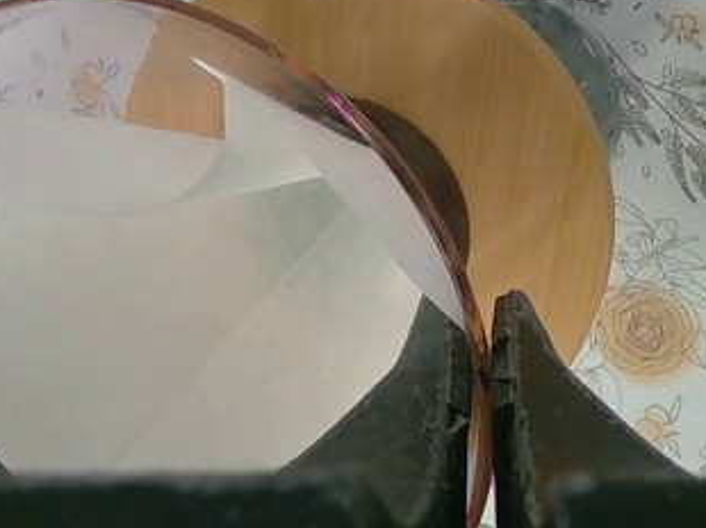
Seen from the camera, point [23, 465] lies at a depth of 17.8 cm.
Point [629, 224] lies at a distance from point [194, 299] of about 20.4 cm.
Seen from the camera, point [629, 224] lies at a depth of 32.3 cm.
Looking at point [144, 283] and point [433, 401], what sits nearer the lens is point [433, 401].
